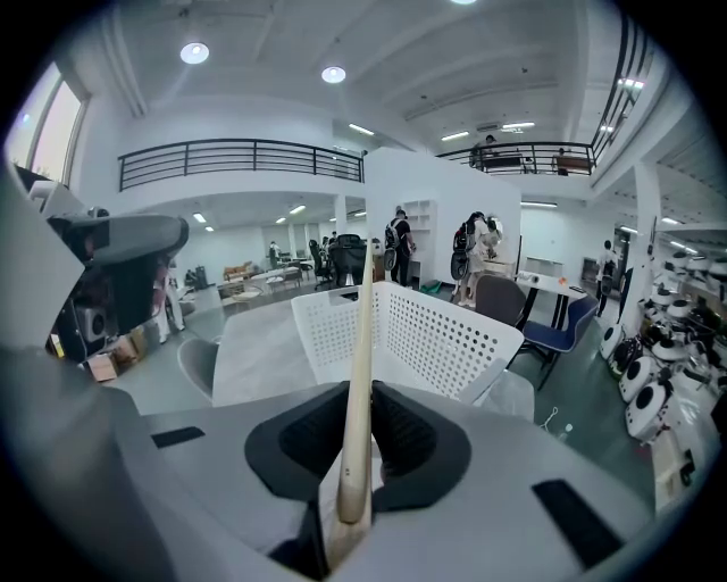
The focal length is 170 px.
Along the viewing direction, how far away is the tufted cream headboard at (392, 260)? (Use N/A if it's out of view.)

N/A

Find any railings. Give the pixel, then the depth in m. (Use N/A if it's out of view.)

(239, 154), 2.32 m

